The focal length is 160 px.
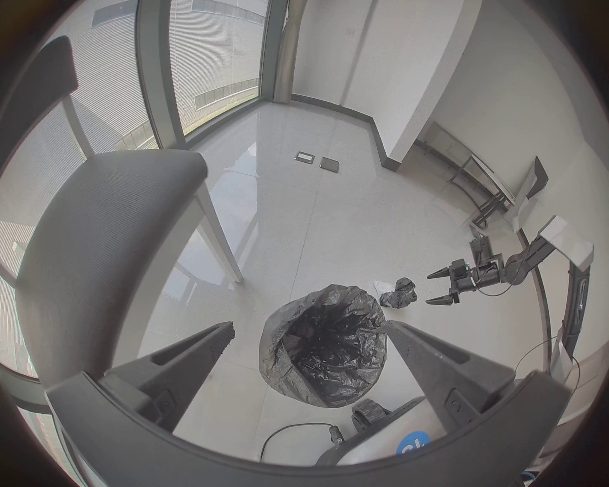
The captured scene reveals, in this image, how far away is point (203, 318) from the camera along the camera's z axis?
16.52 inches

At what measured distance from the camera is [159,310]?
0.383 metres

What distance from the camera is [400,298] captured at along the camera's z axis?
0.471 meters

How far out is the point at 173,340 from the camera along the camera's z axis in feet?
1.200

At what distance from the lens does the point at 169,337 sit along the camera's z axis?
1.198 feet

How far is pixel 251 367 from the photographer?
0.402 metres

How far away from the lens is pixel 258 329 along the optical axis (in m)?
0.453

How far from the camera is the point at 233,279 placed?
473 millimetres

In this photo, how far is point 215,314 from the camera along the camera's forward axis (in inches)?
17.15
